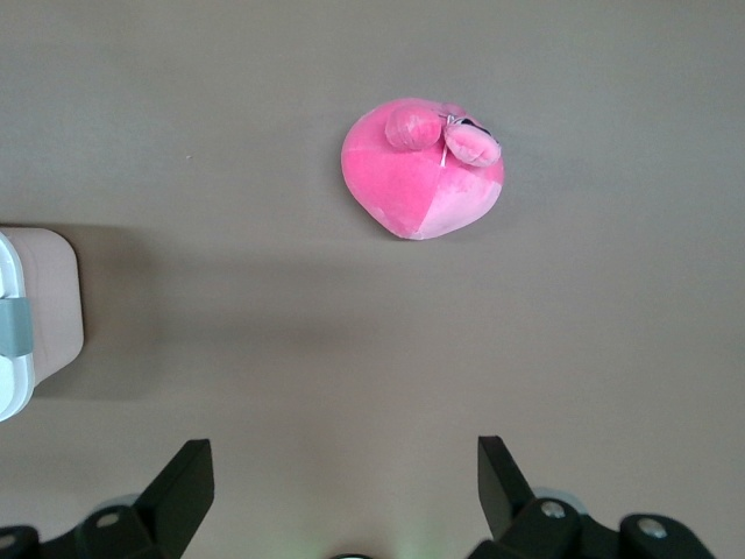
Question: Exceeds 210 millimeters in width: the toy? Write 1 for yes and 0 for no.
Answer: 0

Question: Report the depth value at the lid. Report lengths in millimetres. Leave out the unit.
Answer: 484

